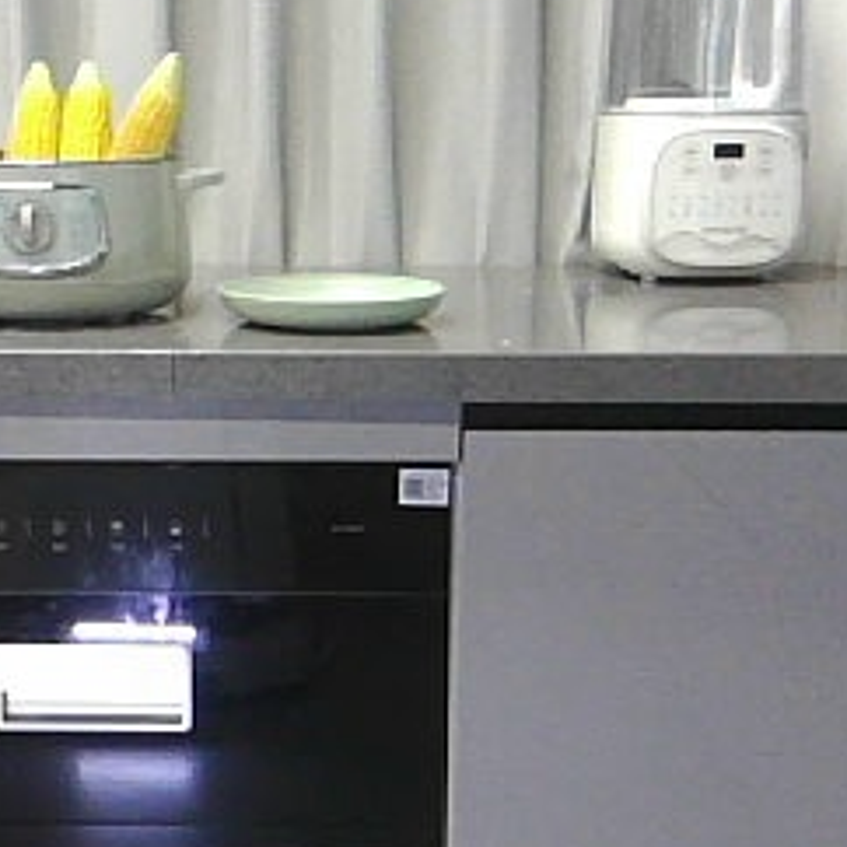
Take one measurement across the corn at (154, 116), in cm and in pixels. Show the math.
Physical size ≈ 8.6 cm
Opposite edges: (135, 155), (181, 64)
Apparent size = sqrt((181 - 135)^2 + (155 - 64)^2) = 102 px
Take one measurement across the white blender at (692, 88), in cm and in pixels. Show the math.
Physical size ≈ 20.9 cm
Opposite edges: (608, 87), (800, 90)
Apparent size = sqrt((800 - 608)^2 + (90 - 87)^2) = 192 px
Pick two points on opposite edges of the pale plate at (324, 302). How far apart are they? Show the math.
Physical size ≈ 17.5 cm
Opposite edges: (225, 302), (435, 302)
Apparent size = 435 - 225 = 210 px
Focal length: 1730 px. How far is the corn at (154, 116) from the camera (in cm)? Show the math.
Distance from the camera = focal length * physical size / apparent size = 1730 * 8.6 / 102 = 145.9 cm
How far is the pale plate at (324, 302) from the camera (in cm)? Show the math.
Distance from the camera = focal length * physical size / apparent size = 1730 * 17.5 / 210 = 144.2 cm
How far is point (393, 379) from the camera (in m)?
1.339
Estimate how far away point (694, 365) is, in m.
1.332
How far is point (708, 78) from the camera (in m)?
1.762
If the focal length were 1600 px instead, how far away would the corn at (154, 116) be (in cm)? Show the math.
Distance from the camera = focal length * physical size / apparent size = 1600 * 8.6 / 102 = 134.9 cm
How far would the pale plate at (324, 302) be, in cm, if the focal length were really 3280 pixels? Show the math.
Distance from the camera = focal length * physical size / apparent size = 3280 * 17.5 / 210 = 273.3 cm
